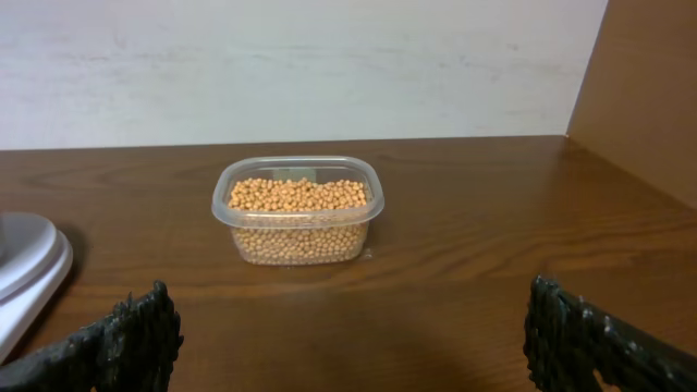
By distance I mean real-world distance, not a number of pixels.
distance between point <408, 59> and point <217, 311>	47.3 cm
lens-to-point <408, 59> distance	57.4 cm
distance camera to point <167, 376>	9.2 cm
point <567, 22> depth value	59.0 cm
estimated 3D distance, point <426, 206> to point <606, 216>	22.6 cm
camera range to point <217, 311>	30.0 cm
